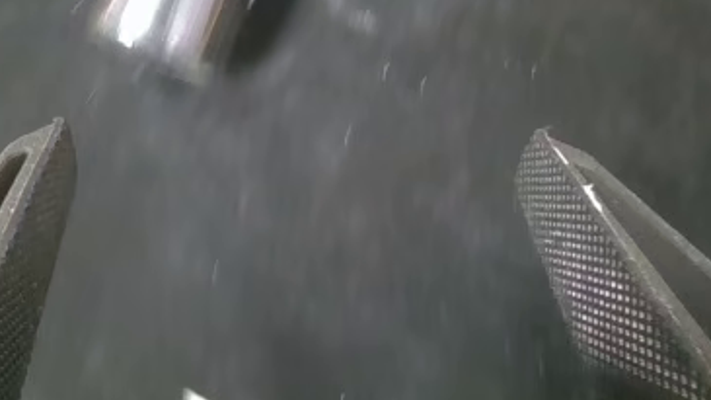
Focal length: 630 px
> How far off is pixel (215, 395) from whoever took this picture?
25.6 centimetres.
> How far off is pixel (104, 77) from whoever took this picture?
23.6 centimetres.
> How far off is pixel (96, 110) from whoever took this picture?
23.8 centimetres.
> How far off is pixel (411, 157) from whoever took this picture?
23.2 centimetres.
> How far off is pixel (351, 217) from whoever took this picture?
23.8 centimetres.
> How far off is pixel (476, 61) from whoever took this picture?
22.5 centimetres.
